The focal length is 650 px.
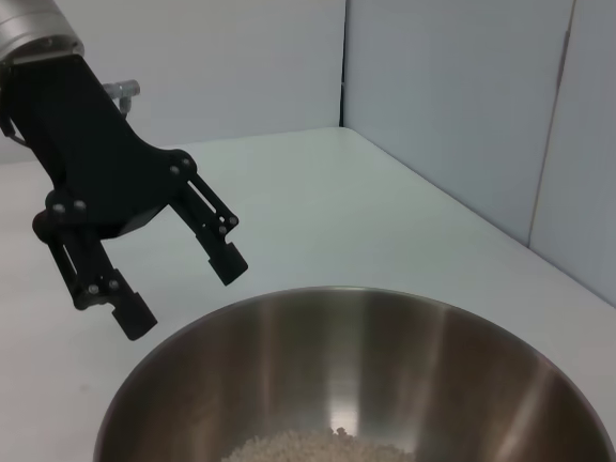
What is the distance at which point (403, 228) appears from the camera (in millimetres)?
655

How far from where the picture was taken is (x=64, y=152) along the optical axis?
12.16 inches

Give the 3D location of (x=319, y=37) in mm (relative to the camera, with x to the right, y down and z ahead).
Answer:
(15, -260, 870)

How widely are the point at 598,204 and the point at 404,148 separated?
0.999 ft

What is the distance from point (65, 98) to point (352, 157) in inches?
21.23

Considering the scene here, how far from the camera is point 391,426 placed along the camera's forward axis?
372 millimetres

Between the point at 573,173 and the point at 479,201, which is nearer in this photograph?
the point at 573,173

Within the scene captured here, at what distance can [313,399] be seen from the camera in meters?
0.381

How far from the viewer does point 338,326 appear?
0.383m

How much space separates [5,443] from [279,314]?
18.1 centimetres

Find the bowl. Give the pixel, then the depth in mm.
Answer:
(444, 339), 362 mm

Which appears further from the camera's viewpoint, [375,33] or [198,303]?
[375,33]

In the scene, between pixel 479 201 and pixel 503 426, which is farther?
pixel 479 201

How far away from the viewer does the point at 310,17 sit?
853mm

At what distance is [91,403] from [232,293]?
15.2 cm

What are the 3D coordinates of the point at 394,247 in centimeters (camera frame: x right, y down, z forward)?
(8.2, 1.6, 61.7)

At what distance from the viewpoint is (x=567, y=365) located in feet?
1.538

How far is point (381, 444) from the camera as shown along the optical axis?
1.216 feet
